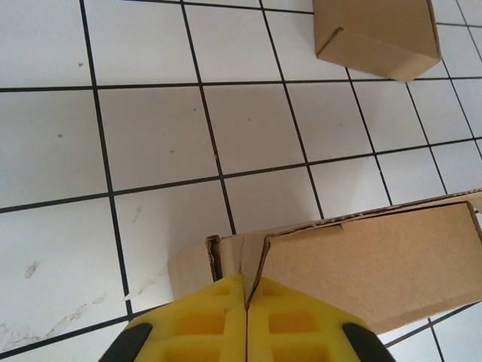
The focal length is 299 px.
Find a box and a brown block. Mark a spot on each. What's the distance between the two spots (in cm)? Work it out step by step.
Box: pixel (376, 264), depth ≈ 13.5 cm
Brown block: pixel (376, 34), depth ≈ 34.2 cm
Gap across the image ≈ 23.0 cm
Depth gap = 34.2 − 13.5 = 20.7 cm
Distance = √(gap across the image² + depth gap²) = √(23.0² + 20.7²) = 30.9 cm
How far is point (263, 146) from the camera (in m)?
0.31
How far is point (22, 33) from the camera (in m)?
0.26
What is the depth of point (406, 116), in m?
0.40
